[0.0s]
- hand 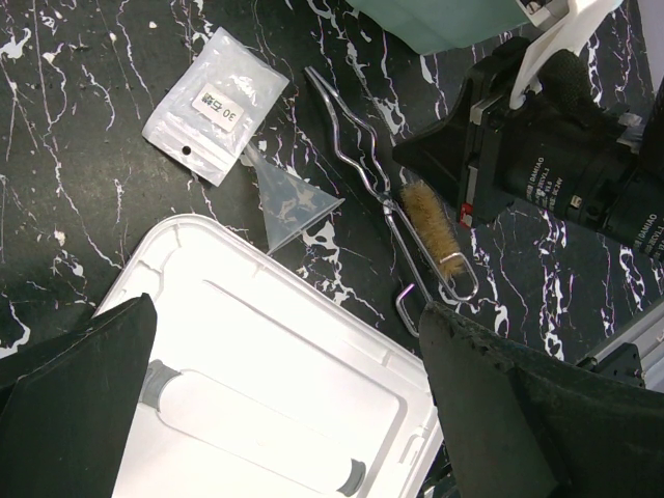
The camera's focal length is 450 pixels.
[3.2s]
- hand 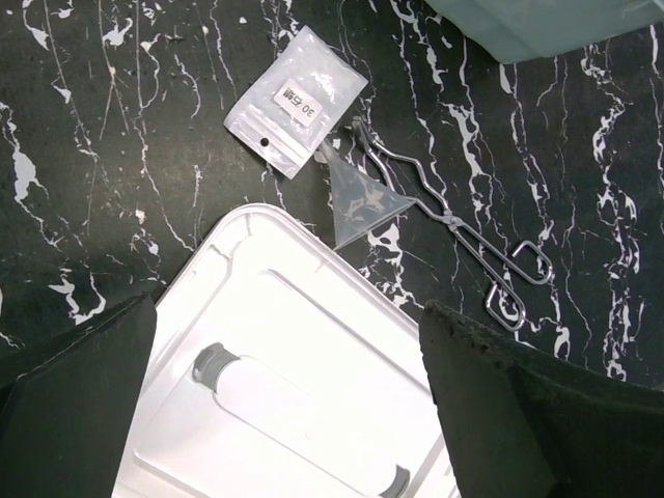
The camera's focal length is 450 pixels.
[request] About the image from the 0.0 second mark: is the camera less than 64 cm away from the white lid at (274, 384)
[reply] Yes.
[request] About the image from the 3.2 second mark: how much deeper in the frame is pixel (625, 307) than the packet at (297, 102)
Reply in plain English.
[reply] Pixel (625, 307) is farther by 17.0 cm.
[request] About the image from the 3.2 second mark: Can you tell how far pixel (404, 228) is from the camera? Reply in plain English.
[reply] Depth: 35.5 cm.
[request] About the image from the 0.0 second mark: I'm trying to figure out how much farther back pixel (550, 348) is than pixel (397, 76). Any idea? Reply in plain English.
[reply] I'd say 10.9 cm.
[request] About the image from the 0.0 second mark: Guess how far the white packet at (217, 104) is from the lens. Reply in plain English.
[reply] Roughly 28.8 cm.
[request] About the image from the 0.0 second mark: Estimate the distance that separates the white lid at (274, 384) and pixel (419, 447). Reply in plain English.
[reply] Close to 14.8 cm.
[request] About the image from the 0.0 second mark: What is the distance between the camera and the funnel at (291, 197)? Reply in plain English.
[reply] Estimated at 32.3 cm.
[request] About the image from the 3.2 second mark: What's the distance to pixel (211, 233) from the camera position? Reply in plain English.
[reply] I'd say 27.7 cm.
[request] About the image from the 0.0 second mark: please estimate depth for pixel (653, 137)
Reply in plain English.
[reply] Approximately 20.9 cm.
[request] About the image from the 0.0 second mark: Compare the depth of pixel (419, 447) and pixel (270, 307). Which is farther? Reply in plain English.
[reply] I'd go with pixel (419, 447).
